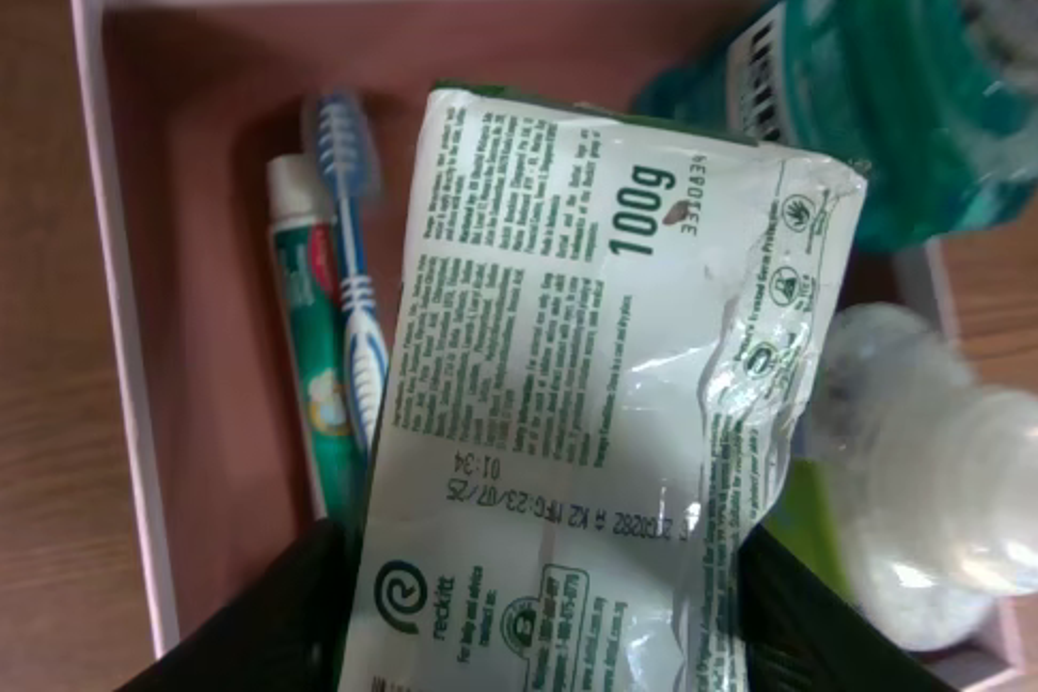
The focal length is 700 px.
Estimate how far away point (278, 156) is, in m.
0.227
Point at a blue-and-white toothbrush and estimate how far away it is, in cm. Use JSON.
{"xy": [340, 135], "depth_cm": 20.5}
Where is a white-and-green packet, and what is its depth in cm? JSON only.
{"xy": [626, 242], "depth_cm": 8.3}
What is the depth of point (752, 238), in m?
0.084
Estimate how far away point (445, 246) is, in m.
0.082
